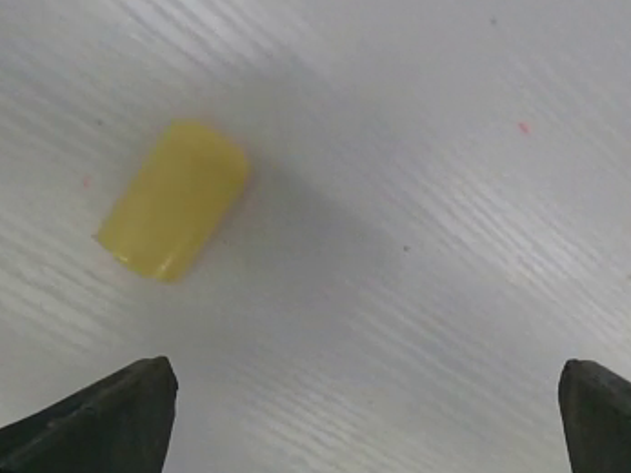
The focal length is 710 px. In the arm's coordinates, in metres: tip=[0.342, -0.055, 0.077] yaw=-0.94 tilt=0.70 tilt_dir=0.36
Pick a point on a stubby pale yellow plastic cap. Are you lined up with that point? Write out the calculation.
Stubby pale yellow plastic cap: pixel (193, 177)
Going straight down, the gripper lands at: (325, 303)
Error right in the image ≈ -0.035 m
Error up in the image ≈ 0.038 m
Image right, in the arm's axes = (cos(yaw), sin(yaw)) = (cos(-0.94), sin(-0.94)) = (0.590, -0.808)
Image up, in the arm's axes = (-sin(yaw), cos(yaw)) = (0.808, 0.590)
Move = error right * image right + error up * image up = -0.035 * (0.590, -0.808) + 0.038 * (0.808, 0.590) = (0.010, 0.051) m
Target = tip + move = (0.342, -0.055) + (0.010, 0.051) = (0.352, -0.004) m
Length of the move = sqrt(0.010^2 + 0.051^2) = 0.052 m
Lined up (within 0.02 m)? 0.052 >= 0.02, so no
